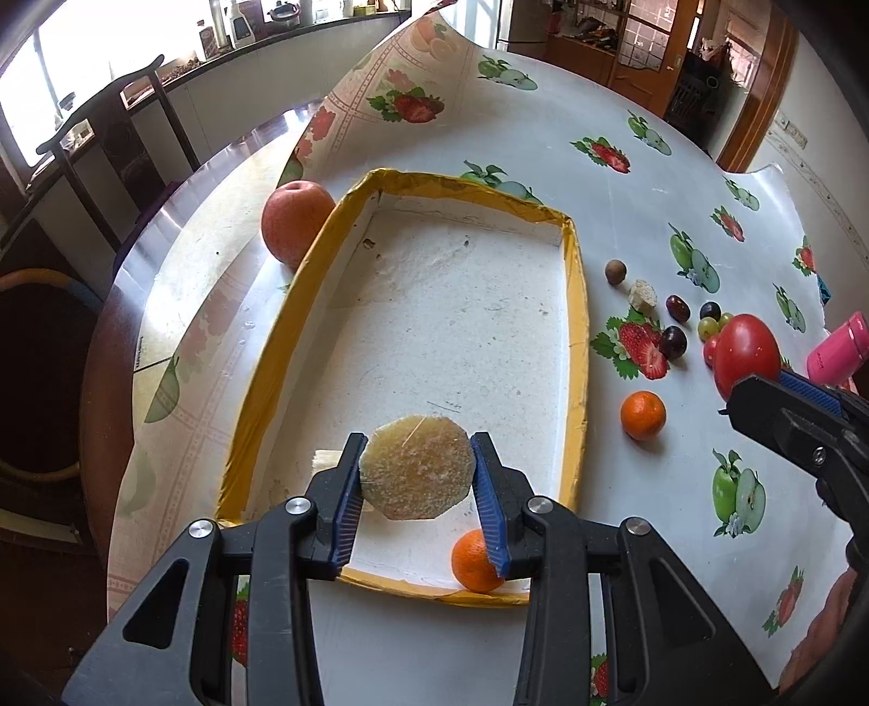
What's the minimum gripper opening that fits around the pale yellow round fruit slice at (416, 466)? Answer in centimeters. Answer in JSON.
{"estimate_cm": 4}
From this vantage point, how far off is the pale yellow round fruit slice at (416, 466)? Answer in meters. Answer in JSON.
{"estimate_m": 0.10}
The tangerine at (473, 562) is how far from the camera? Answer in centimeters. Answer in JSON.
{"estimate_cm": 15}
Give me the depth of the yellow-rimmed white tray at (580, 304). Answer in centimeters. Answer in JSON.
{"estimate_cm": 22}
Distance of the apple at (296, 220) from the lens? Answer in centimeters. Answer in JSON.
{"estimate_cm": 23}
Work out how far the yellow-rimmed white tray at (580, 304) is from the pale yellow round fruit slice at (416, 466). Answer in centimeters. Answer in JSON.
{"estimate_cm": 18}
